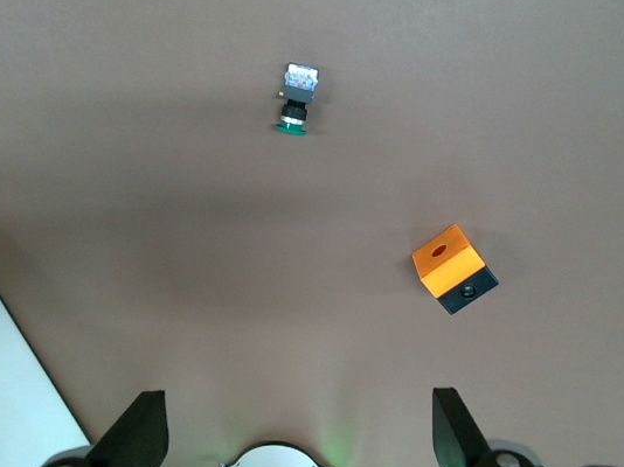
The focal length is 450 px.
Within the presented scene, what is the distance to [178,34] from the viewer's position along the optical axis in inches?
20.45

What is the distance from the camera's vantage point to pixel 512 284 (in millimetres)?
612

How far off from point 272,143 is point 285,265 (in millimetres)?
168

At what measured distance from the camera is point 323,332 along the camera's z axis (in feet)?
2.16

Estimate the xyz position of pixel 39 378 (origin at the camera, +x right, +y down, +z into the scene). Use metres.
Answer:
(-0.405, 0.216, 0.683)

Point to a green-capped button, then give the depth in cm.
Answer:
(296, 96), 51.3 cm

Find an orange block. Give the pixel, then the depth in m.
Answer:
(452, 267), 0.524 m

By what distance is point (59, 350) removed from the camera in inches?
27.38

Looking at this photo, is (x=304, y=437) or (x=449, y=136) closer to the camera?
(x=449, y=136)

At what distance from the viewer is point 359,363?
2.218 ft

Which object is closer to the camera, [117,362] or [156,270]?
[156,270]

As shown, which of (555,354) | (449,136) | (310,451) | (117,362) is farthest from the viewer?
(310,451)

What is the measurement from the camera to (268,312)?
65.1 centimetres

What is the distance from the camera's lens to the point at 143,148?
57.2cm

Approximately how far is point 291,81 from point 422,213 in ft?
0.76

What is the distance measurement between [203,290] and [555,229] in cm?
48.4

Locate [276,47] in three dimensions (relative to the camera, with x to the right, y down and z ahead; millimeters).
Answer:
(-41, -214, 518)

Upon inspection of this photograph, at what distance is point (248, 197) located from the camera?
0.59m

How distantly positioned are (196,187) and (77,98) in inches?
6.85
